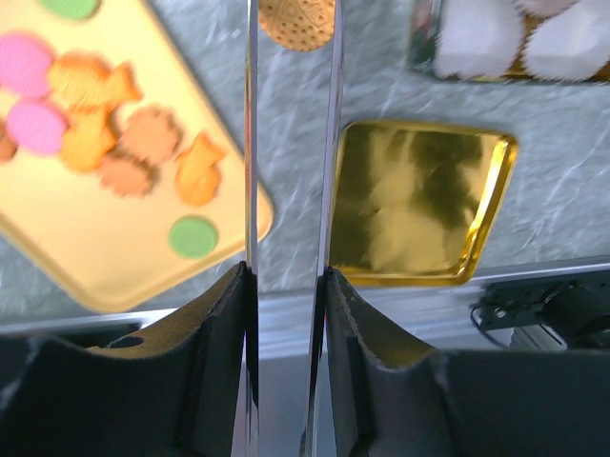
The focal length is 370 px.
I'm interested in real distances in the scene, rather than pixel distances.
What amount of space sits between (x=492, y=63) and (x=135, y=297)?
0.399 m

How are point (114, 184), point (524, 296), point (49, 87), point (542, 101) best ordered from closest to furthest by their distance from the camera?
point (49, 87), point (114, 184), point (542, 101), point (524, 296)

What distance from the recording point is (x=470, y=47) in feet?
0.974

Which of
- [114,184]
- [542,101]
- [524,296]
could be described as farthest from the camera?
[524,296]

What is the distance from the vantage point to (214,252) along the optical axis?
376 millimetres

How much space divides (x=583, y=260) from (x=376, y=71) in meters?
0.354

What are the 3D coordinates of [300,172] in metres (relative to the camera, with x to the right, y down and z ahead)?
(-0.003, -0.055, 0.353)

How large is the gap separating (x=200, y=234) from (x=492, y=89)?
0.996 feet

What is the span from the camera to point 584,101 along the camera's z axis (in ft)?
1.162

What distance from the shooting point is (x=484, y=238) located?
0.399m

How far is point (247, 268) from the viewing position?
139 mm

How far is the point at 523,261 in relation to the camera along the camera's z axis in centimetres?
44.0

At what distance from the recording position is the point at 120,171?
12.28 inches

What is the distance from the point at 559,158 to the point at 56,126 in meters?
0.467

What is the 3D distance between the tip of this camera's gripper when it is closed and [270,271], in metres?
0.256

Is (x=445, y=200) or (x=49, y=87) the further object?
(x=445, y=200)

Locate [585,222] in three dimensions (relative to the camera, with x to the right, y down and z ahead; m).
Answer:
(0.324, -0.010, 0.424)

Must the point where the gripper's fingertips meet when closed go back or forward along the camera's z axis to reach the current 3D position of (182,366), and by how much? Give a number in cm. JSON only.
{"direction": "back", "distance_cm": 8.5}

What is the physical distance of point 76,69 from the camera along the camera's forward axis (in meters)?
0.273

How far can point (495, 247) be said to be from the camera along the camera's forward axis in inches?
16.70

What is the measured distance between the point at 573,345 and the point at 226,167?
41.7 cm

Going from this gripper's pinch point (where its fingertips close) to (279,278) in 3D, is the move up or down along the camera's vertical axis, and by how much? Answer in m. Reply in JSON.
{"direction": "down", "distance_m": 0.034}

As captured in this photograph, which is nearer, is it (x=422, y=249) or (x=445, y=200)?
(x=445, y=200)

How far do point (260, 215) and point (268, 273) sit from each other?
73mm

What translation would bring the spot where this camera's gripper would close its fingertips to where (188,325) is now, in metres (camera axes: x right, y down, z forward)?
(-0.021, 0.004, -0.063)

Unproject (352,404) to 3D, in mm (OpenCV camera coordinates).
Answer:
(9, 30, 65)

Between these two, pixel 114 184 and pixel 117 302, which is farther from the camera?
pixel 117 302
